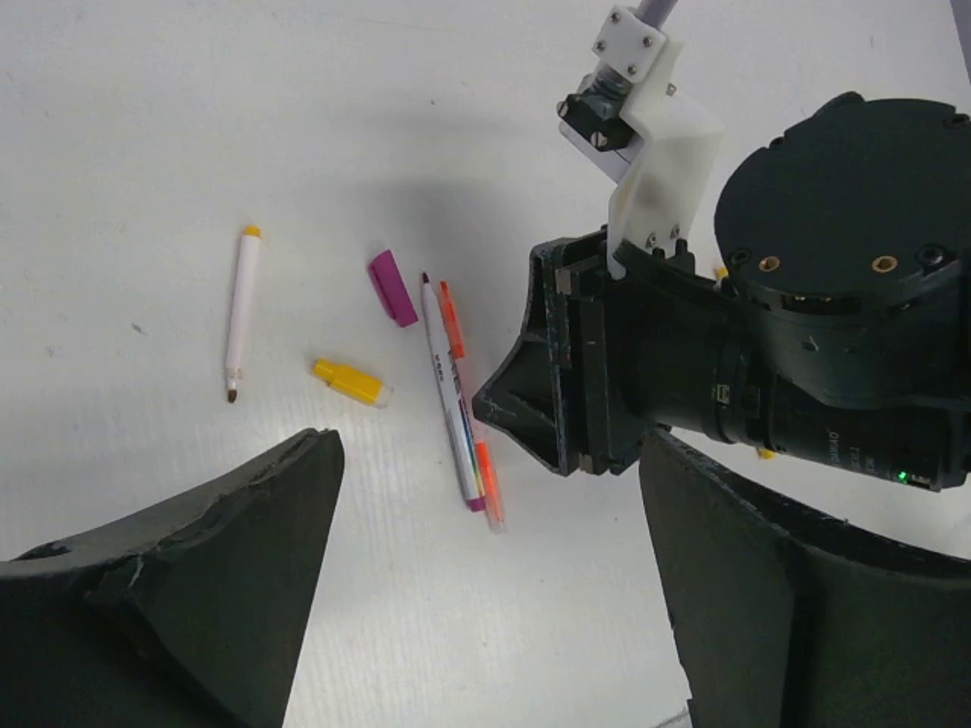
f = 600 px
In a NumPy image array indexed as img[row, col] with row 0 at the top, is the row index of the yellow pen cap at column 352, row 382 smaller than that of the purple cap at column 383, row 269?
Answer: no
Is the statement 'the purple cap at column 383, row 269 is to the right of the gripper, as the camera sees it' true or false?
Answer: false
